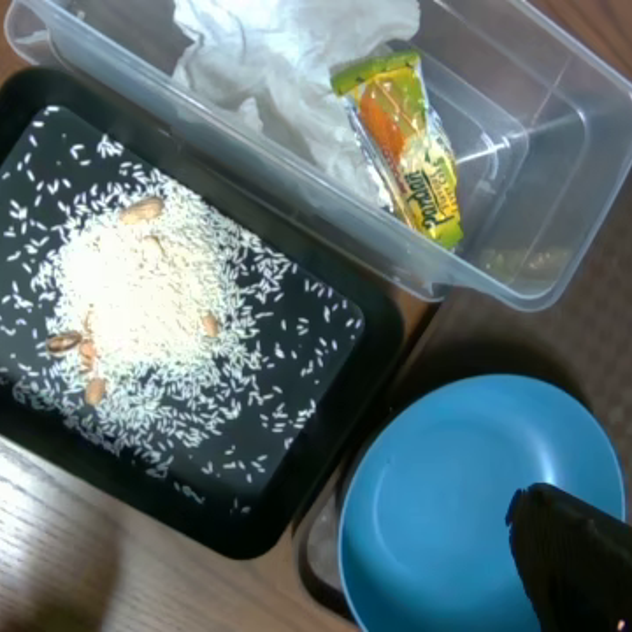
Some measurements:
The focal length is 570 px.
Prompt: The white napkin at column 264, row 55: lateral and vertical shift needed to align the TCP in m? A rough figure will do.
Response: 0.01 meters right, 0.06 meters up

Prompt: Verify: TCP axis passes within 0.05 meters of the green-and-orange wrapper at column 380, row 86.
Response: no

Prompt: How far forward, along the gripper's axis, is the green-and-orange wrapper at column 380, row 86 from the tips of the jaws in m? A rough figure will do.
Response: approximately 0.28 meters

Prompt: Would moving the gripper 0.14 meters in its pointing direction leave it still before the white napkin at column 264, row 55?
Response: yes

